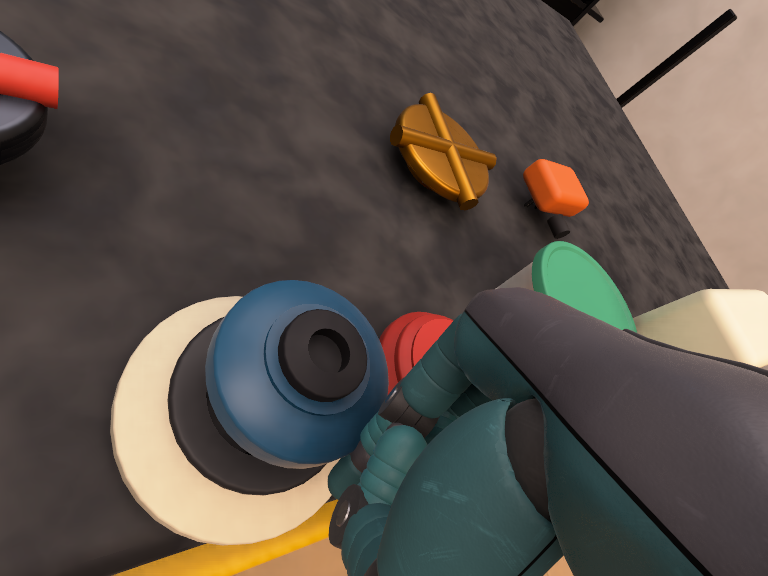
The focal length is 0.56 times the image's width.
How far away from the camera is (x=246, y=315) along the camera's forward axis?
149 mm

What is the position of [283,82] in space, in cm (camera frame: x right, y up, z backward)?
(-7.5, 15.2, -32.8)

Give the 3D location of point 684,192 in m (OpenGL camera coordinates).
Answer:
(2.225, 0.707, -3.278)

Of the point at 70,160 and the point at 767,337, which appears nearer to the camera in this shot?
the point at 70,160

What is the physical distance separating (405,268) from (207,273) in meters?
0.137

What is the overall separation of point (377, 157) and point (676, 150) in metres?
3.809

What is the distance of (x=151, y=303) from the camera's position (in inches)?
8.02

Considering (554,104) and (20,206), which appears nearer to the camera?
(20,206)

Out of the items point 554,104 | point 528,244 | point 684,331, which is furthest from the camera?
point 554,104

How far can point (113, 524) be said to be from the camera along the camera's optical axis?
0.529ft

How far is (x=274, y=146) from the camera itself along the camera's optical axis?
29.4cm

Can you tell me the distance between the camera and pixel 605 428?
6.3 cm

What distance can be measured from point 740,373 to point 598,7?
4789mm

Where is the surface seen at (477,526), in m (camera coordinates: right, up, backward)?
(0.016, -0.040, -0.075)

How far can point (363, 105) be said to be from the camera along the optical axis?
1.229 feet

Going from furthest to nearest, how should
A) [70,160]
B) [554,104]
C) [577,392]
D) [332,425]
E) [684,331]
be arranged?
[554,104]
[684,331]
[70,160]
[332,425]
[577,392]

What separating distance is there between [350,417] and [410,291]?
0.161 metres

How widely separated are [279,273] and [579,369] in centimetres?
20.0

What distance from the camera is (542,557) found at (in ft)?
0.245

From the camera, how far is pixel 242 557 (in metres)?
0.219

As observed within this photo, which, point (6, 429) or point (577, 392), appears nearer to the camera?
point (577, 392)

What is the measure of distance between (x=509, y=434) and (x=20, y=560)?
0.168 m

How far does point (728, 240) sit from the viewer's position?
3.067m
